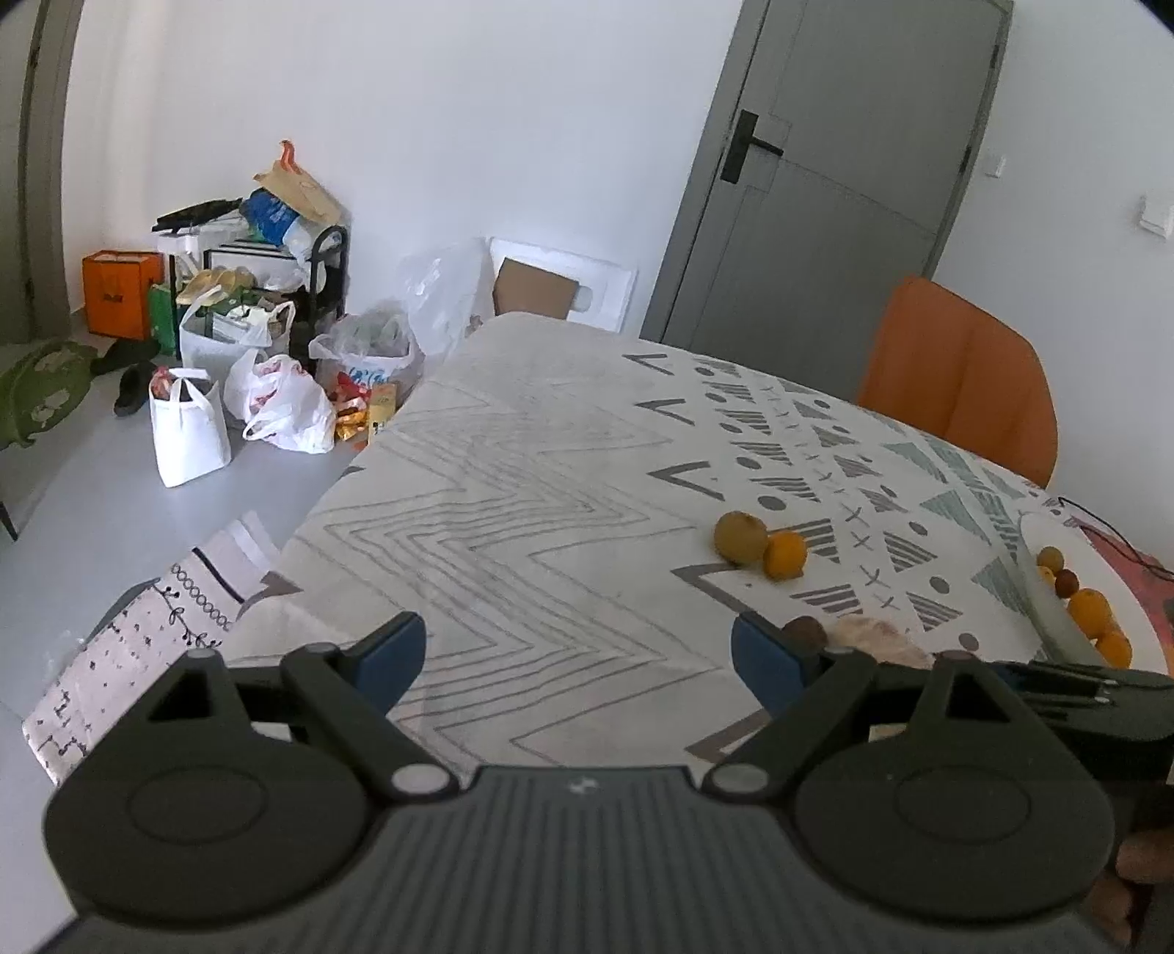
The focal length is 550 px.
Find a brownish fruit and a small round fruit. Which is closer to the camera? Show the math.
Brownish fruit: at (1049, 558), depth ≈ 33.9 cm
Small round fruit: at (739, 534), depth ≈ 26.4 cm
Comparison: 26.4 < 33.9
Closer: small round fruit
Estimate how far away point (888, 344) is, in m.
0.669
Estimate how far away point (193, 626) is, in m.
0.428
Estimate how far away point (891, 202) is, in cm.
136.6
